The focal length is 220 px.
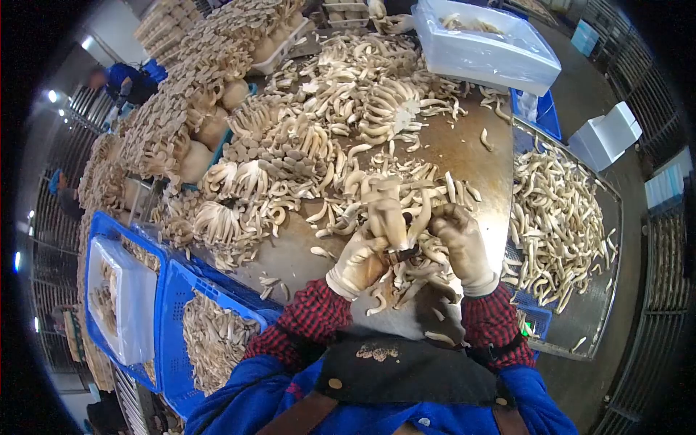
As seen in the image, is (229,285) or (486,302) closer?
(486,302)

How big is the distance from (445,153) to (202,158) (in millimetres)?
730

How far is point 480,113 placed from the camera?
0.564 meters

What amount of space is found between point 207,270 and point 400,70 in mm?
886

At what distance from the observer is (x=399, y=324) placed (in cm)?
47.1

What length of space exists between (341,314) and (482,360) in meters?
0.252

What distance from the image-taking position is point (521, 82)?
16.28 inches

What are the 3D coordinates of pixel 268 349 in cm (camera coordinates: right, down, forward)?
(-14.2, 19.3, 29.9)

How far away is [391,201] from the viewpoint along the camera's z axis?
0.296 metres

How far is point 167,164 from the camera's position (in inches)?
15.43

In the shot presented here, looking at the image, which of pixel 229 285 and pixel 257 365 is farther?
pixel 229 285

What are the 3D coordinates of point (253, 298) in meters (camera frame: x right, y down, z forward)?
(-0.290, 0.197, 0.557)

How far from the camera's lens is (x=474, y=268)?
0.280 m

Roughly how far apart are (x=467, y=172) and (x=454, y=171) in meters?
0.038

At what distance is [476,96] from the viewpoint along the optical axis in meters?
0.583

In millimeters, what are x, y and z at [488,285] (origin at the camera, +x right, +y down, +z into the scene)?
(193, 84, 279)

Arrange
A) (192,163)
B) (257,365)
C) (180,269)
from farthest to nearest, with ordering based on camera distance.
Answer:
1. (192,163)
2. (180,269)
3. (257,365)

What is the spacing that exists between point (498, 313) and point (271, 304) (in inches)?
20.88

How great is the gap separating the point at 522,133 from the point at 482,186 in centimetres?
44.8

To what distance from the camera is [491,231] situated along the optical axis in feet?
1.589

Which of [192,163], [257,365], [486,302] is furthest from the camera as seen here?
[192,163]

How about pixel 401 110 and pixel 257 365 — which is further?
pixel 401 110

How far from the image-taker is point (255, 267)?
56.9 cm
